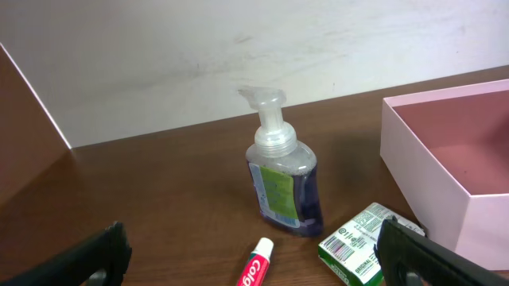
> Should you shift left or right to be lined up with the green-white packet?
right
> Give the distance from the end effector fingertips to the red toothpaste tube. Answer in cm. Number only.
17.3
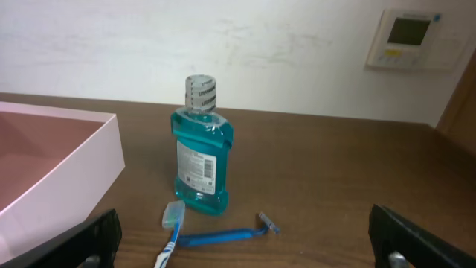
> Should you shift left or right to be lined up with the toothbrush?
left
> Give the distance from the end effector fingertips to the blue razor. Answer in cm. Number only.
20.8
